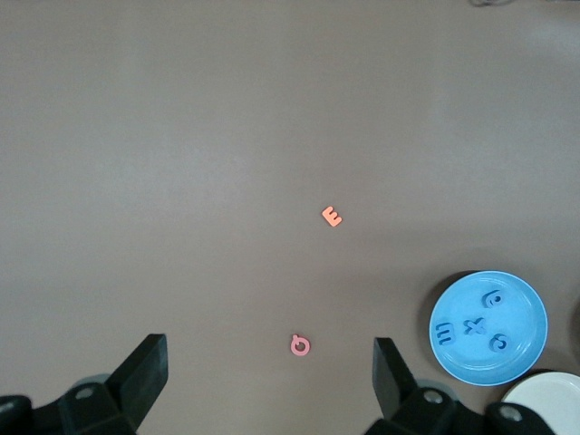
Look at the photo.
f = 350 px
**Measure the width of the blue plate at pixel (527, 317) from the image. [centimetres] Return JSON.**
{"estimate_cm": 19.7}

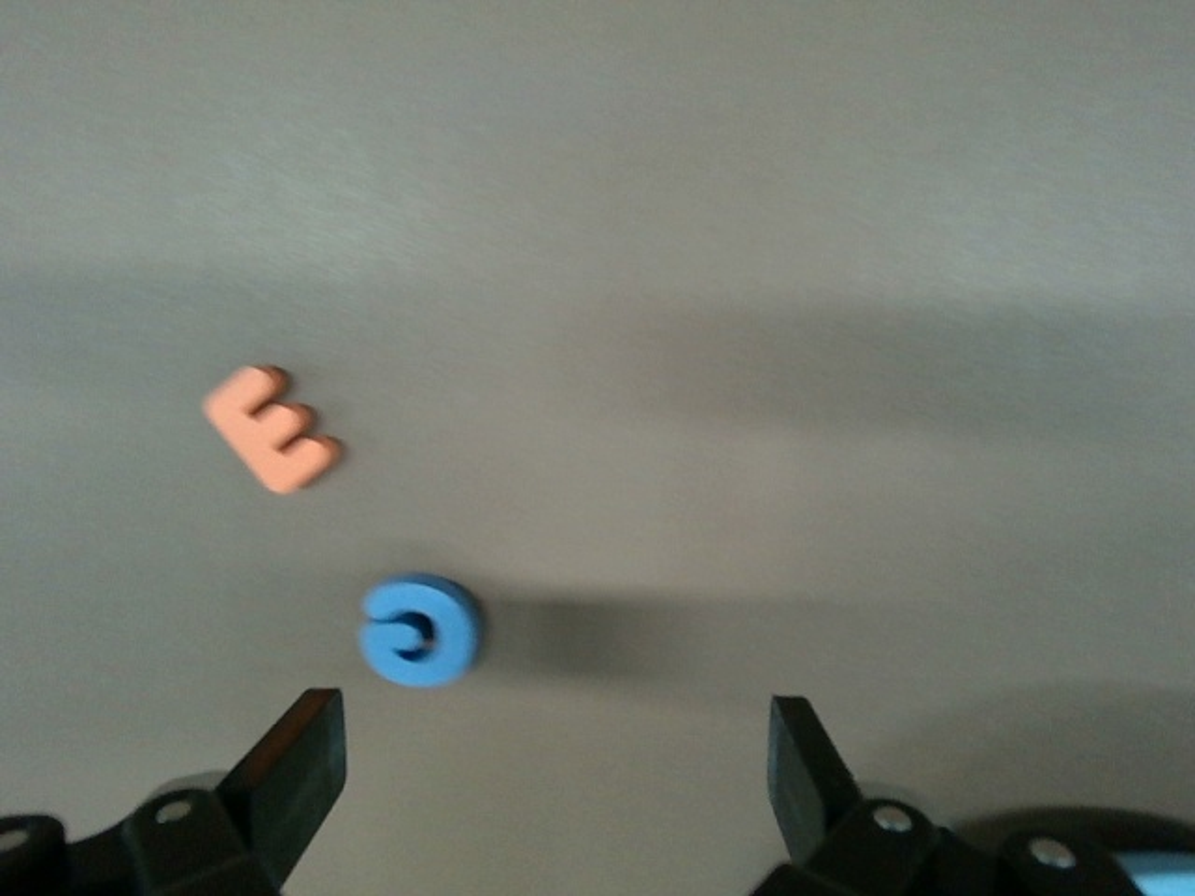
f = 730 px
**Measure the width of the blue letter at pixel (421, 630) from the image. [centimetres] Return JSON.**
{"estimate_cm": 3.4}

